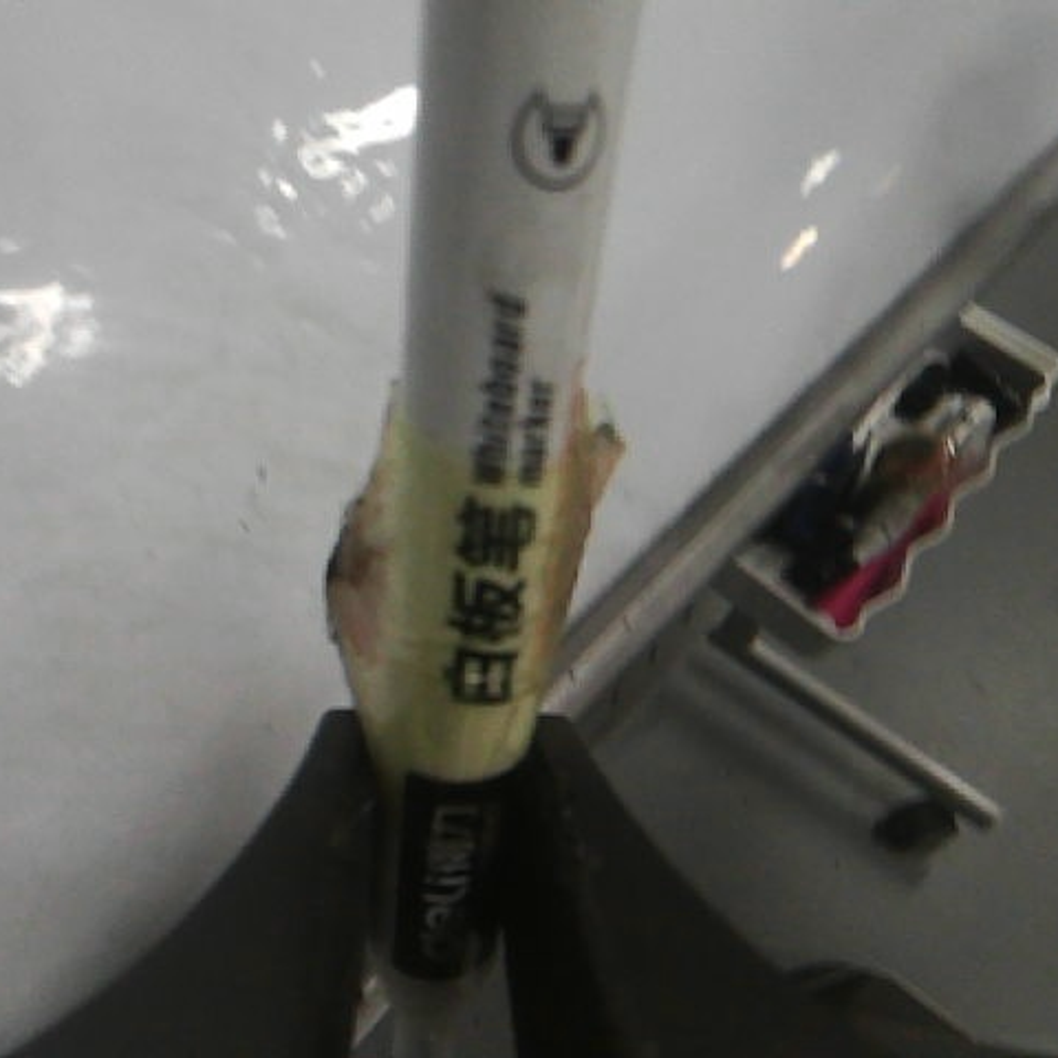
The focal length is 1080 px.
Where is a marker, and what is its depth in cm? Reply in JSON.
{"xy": [455, 563], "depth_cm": 8.0}
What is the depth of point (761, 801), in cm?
116.9
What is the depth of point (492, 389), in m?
0.074
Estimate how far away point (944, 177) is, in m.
0.313
